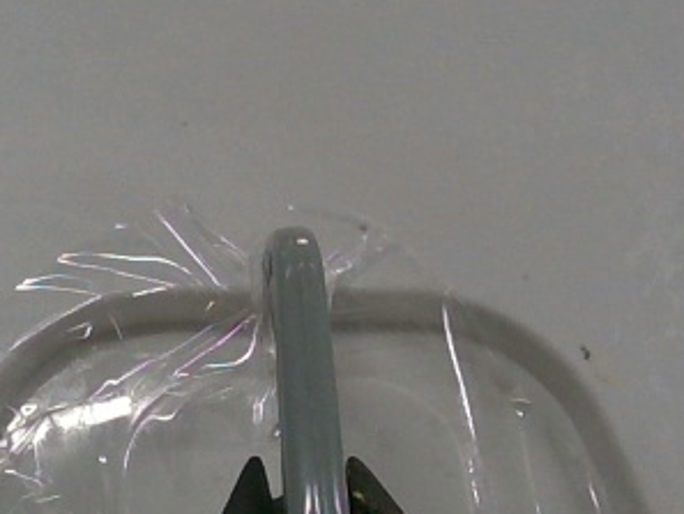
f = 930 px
Which of the spot at pixel <10, 275> or the spot at pixel <63, 72> is the shorter distance from the camera?
a: the spot at pixel <63, 72>
b: the spot at pixel <10, 275>
b
Which of the spot at pixel <622, 81> or the spot at pixel <70, 390> is the shorter distance from the camera?
a: the spot at pixel <622, 81>
b: the spot at pixel <70, 390>
b
How far is the spot at pixel <537, 252> located from the spot at pixel <10, 275>?
a: 8.5 cm
b: 12.0 cm
c: 6.0 cm
d: 4.3 cm
a
